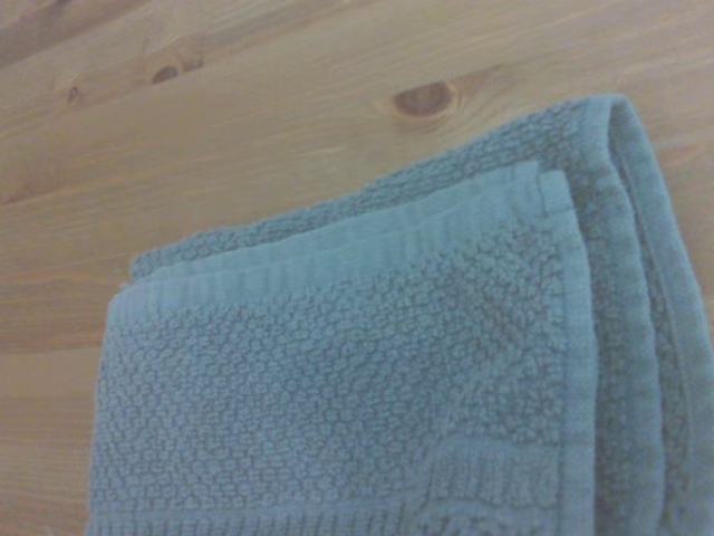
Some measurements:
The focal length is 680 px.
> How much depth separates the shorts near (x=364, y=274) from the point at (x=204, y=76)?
not found
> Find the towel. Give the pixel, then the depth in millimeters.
(x=392, y=379), 223 millimetres
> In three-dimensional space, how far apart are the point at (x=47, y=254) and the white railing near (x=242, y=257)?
white railing not found
